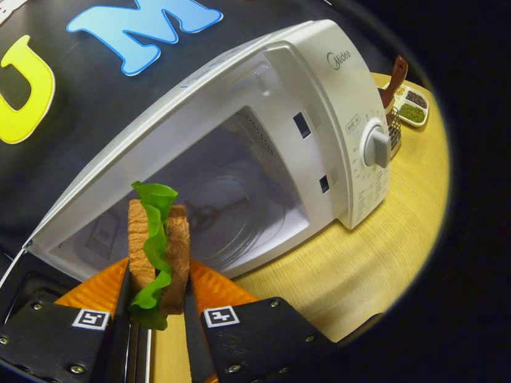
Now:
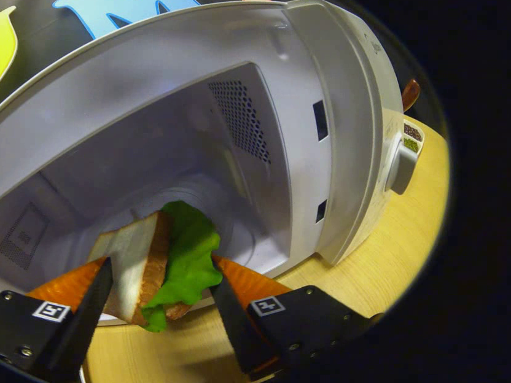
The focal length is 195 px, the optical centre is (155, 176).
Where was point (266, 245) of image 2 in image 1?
[293, 213]
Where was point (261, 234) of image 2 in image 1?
[289, 205]
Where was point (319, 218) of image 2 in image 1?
[324, 190]
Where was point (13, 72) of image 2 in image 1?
[58, 97]
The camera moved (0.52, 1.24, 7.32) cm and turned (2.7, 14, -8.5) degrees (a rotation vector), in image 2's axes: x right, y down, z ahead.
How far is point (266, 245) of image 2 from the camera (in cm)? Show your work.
Same point in image 1: (293, 213)
Lens distortion: too large to triangulate
Depth ≈ 15.0 cm
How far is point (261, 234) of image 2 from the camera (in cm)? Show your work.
Same point in image 1: (289, 205)
Lens distortion: too large to triangulate
Depth ≈ 16.1 cm
